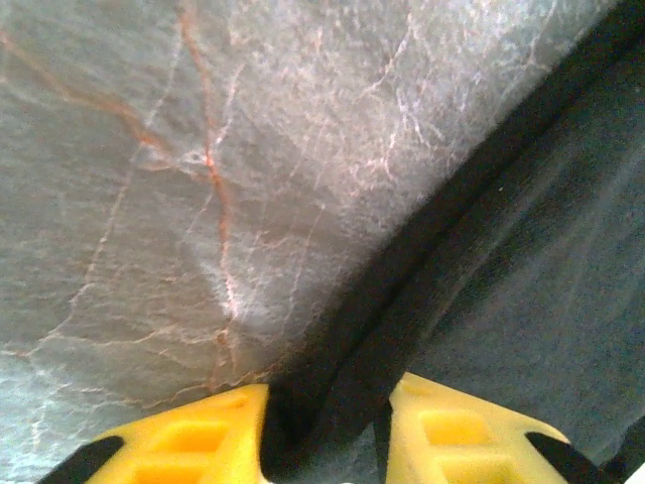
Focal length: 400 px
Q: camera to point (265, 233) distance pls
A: Its depth is about 6.9cm.
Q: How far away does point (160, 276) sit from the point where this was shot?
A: It's roughly 6.5cm from the lens.
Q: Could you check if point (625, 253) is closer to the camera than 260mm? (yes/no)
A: yes
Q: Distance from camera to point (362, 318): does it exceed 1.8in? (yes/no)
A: yes
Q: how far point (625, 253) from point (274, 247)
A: roughly 11.1cm
